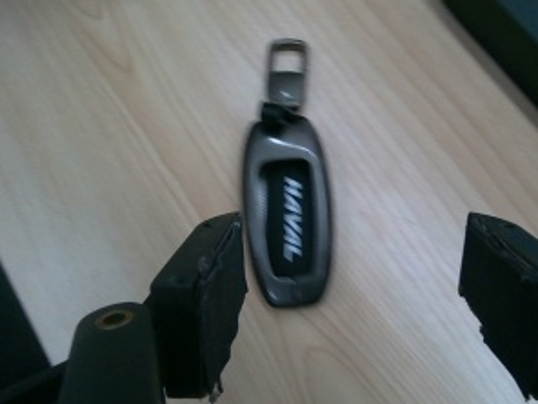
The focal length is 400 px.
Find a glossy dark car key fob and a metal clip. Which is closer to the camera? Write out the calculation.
Glossy dark car key fob: at (286, 177), depth ≈ 18.6 cm
Metal clip: at (284, 80), depth ≈ 20.7 cm
Comparison: 18.6 < 20.7
Closer: glossy dark car key fob
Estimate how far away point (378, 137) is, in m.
0.204
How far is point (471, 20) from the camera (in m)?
0.213
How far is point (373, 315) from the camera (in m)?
0.184
